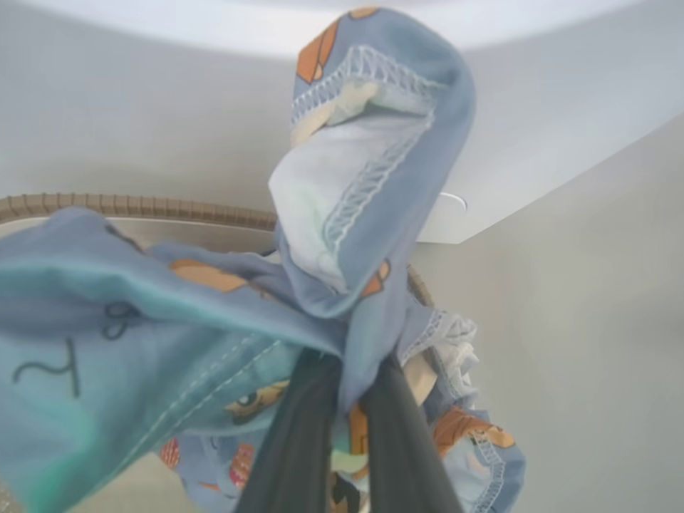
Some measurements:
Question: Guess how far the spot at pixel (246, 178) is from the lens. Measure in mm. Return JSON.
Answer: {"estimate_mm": 214}

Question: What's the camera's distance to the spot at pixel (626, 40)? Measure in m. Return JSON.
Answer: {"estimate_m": 0.136}

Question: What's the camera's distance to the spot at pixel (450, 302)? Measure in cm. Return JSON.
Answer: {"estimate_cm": 39.1}

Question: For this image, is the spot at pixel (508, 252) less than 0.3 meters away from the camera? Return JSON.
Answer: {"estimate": false}

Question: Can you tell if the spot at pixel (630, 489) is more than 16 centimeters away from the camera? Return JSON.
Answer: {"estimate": true}

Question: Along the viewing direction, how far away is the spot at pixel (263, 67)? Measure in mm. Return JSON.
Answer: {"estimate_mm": 147}

